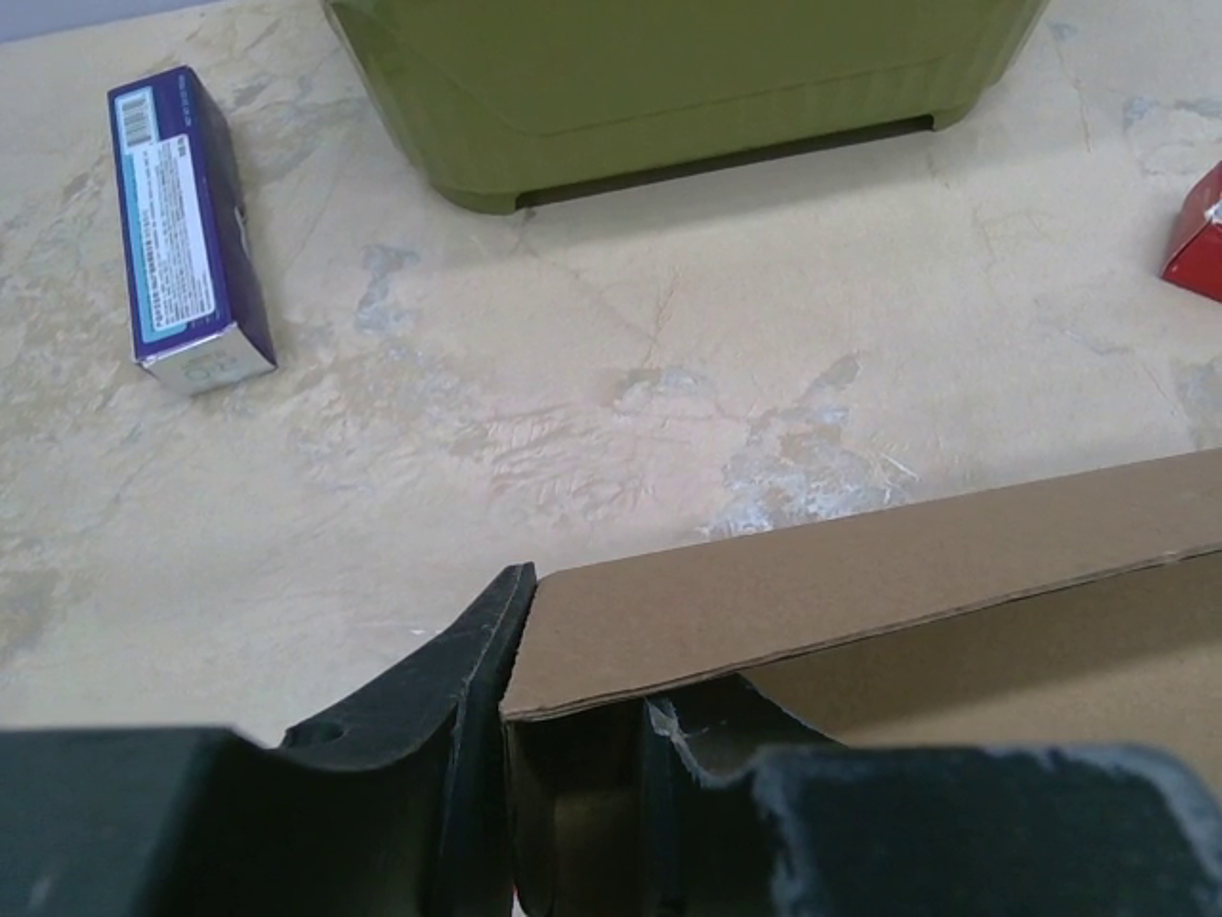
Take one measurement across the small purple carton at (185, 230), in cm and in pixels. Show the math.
Physical size: about 5.7 cm
Opposite edges: (125, 243), (242, 219)
Size in the image = sqrt((242 - 125)^2 + (243 - 219)^2) = 119 px
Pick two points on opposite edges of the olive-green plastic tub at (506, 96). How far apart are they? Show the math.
Physical size: about 30.5 cm
Opposite edges: (377, 106), (970, 106)
Size in the image = 970 - 377 = 593 px
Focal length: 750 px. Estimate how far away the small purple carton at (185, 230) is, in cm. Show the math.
Depth = focal length * physical size / size in the image = 750 * 5.7 / 119 = 35.9 cm
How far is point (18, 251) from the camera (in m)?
0.419
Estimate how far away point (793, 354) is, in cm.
36.4
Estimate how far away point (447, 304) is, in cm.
38.7
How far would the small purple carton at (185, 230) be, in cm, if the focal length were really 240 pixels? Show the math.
Depth = focal length * physical size / size in the image = 240 * 5.7 / 119 = 11.5 cm
